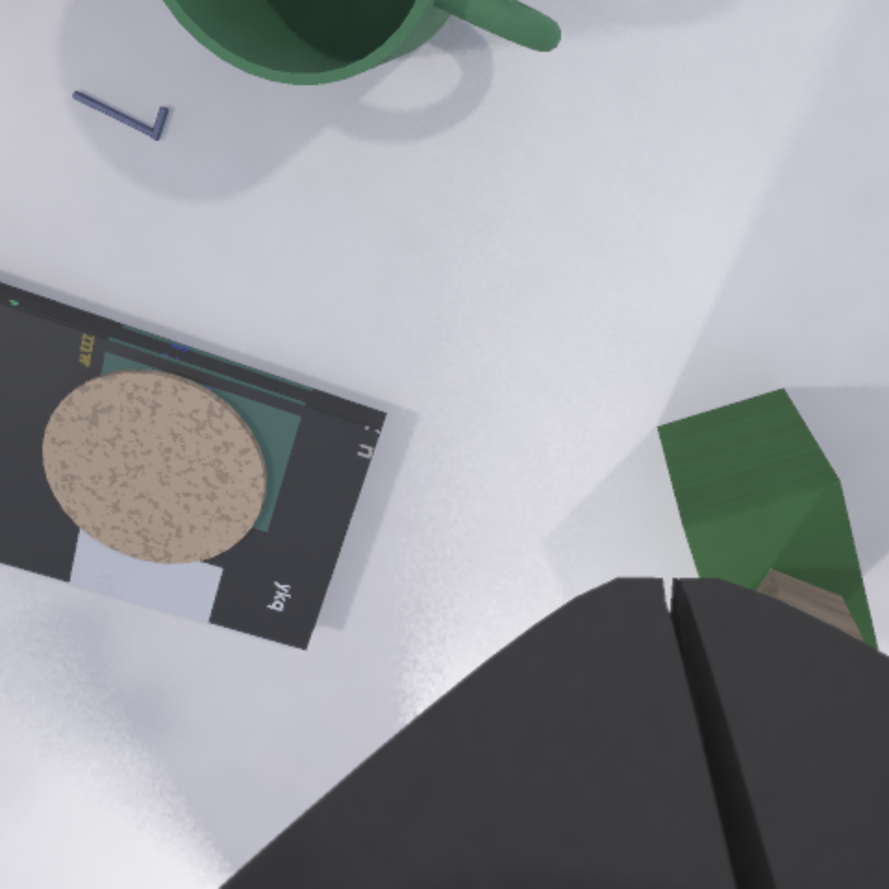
the coaster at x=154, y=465 offset from the gripper tips along pointing direction:
25 centimeters
the hex key alignment move from the gripper's centerline:
18 centimeters to the left, 1 centimeter up
the book depth estimate:
39 centimeters
the hex key approach depth from the fingertips:
28 centimeters
the coaster left/right of gripper:
Left
the box at x=763, y=500 side-to-side offset relative to the gripper:
6 centimeters to the right
the box at x=763, y=500 forward offset from fingertips along the gripper's pointing direction:
20 centimeters
